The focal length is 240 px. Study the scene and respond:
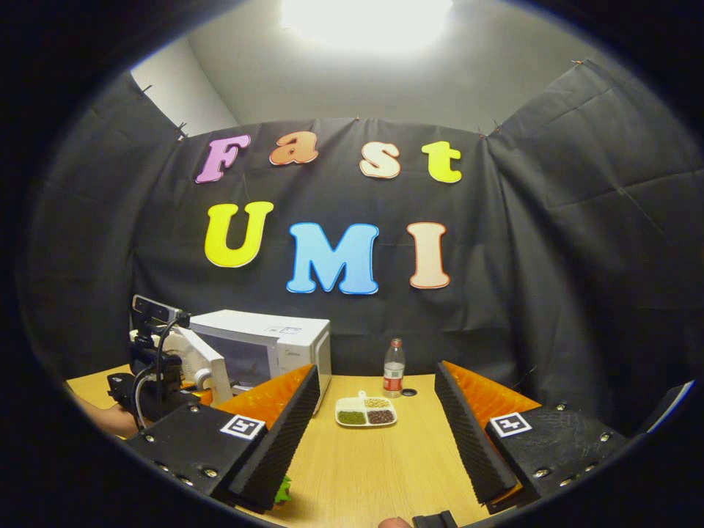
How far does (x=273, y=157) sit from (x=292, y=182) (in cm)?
20.6

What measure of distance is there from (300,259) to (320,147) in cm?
59.9

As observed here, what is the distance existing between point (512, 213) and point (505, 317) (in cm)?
47.2

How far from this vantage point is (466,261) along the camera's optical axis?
856 mm

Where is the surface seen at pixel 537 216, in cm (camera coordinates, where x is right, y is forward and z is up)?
(64.7, 62.2, 19.8)

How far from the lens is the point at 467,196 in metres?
0.896

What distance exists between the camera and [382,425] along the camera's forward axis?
1.453 ft

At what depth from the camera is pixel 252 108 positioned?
1858 millimetres

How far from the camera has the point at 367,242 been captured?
898 millimetres

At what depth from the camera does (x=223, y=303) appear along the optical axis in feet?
2.810

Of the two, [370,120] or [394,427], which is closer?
[394,427]

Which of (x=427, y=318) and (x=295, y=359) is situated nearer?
(x=295, y=359)

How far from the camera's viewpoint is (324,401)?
57.1 centimetres

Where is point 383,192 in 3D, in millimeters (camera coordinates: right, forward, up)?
(128, 926, 339)

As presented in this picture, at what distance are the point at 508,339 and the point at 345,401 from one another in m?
0.673

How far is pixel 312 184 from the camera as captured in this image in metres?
0.935

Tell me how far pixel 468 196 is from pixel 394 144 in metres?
0.447

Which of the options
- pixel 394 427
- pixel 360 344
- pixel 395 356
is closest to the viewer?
pixel 394 427

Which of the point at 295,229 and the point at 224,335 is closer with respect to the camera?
the point at 224,335

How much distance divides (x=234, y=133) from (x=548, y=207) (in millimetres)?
1502

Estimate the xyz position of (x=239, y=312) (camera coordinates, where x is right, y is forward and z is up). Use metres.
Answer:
(-0.414, 0.768, -0.194)

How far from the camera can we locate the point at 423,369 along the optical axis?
2.638 feet

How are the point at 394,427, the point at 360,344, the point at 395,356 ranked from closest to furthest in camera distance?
the point at 394,427, the point at 395,356, the point at 360,344
